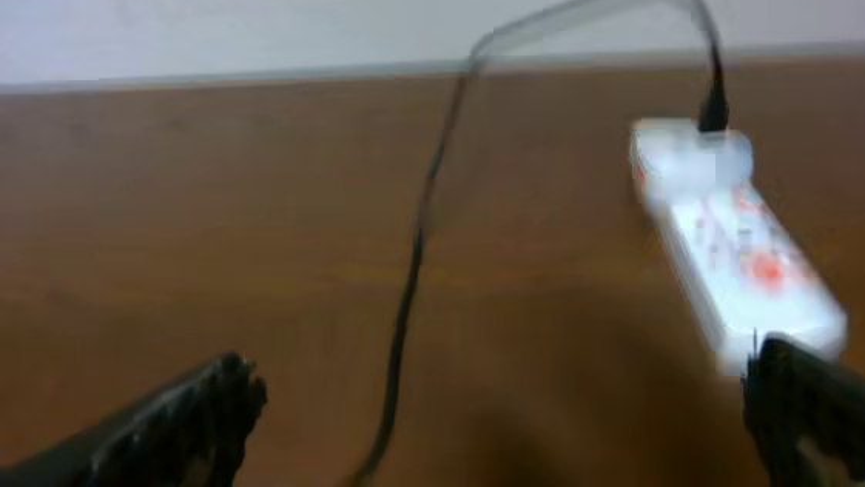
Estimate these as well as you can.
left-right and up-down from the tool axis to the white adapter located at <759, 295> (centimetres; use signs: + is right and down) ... (+13.7, +7.5)
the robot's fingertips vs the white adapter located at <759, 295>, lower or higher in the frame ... lower
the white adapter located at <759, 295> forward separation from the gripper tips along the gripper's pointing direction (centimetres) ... 14.1
